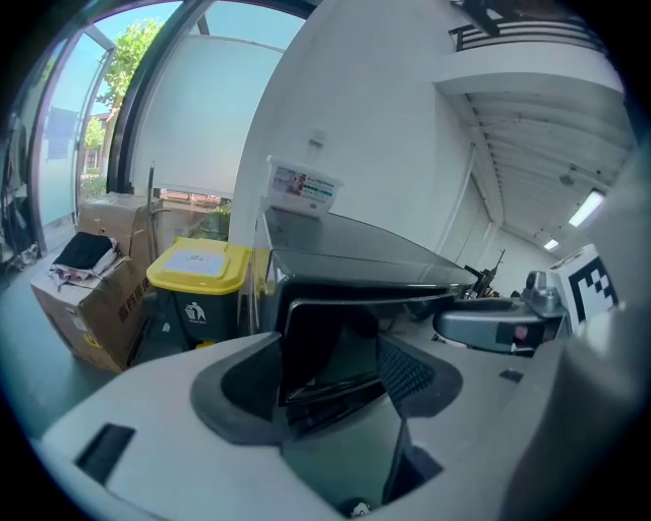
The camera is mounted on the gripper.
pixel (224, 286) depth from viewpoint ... 18 in
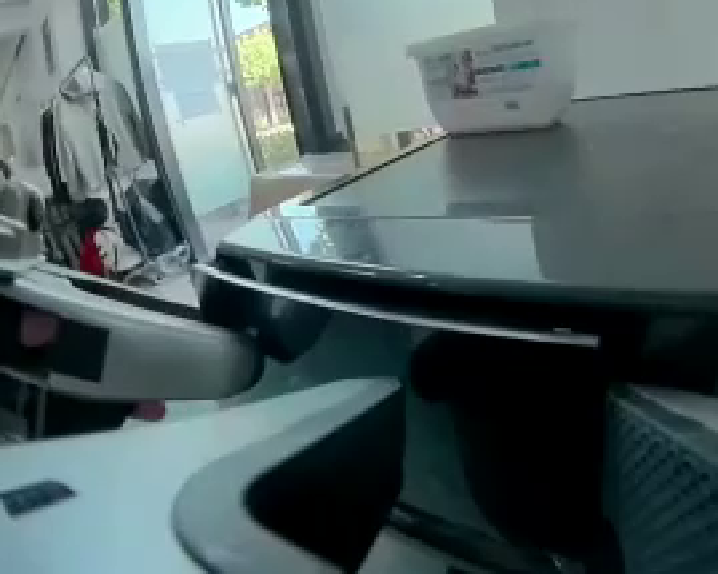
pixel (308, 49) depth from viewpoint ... 57 in
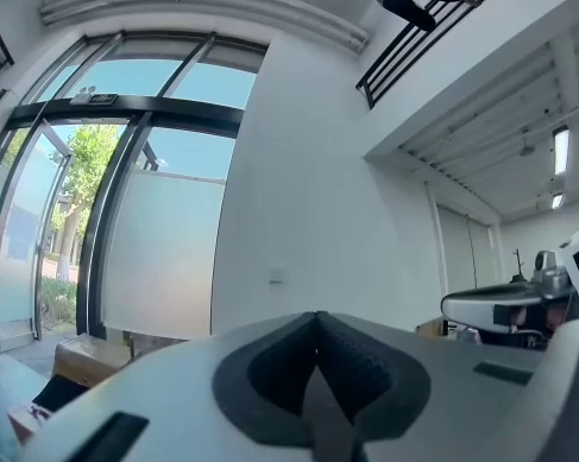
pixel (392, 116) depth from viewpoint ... 49 in
